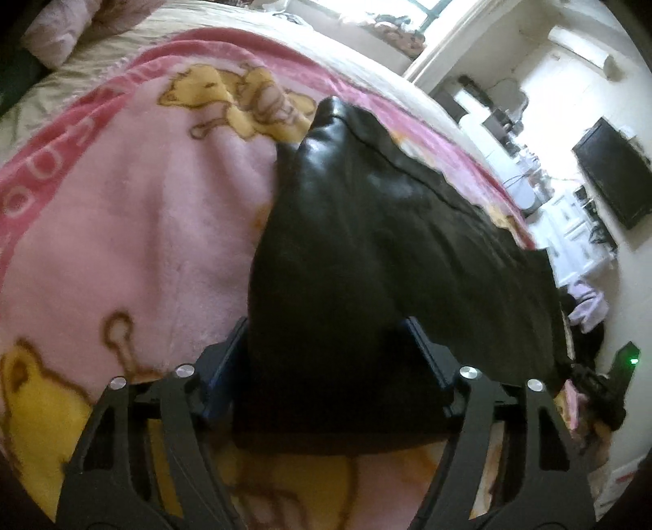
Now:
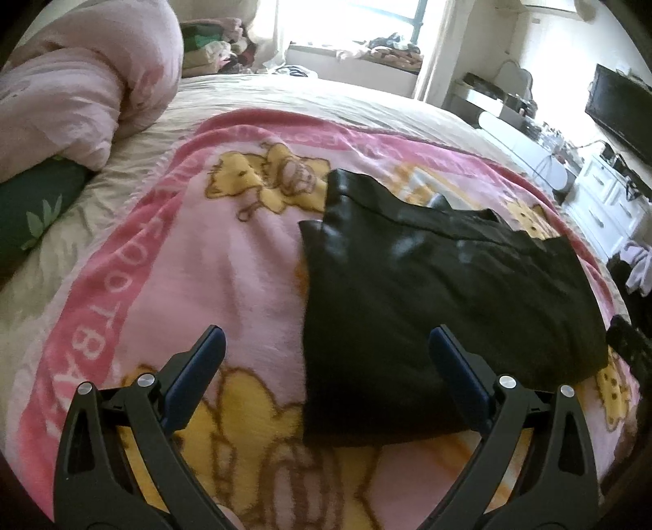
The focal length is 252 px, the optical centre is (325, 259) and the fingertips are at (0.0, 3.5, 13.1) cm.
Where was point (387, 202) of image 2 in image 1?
[386, 145]
